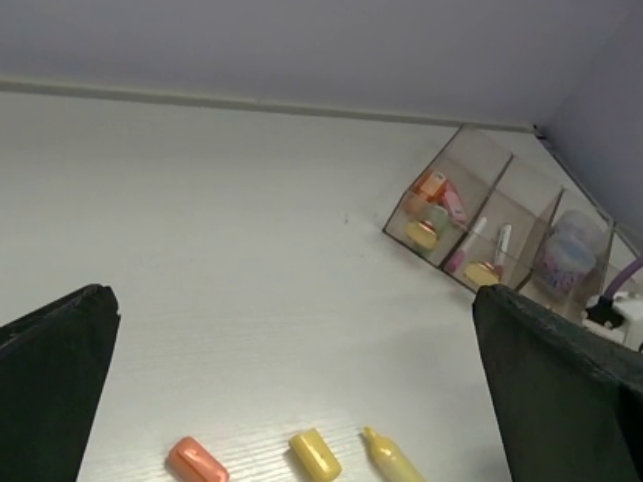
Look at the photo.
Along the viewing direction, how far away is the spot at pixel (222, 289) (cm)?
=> 55.2 centimeters.
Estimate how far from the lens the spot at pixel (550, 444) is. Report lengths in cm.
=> 10.4 centimeters.
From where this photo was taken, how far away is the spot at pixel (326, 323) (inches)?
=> 22.4 inches.
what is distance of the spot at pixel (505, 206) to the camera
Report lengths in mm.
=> 817 millimeters.
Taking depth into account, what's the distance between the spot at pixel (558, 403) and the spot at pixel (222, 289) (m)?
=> 0.470 meters.
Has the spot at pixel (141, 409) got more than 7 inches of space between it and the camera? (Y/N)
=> Y.
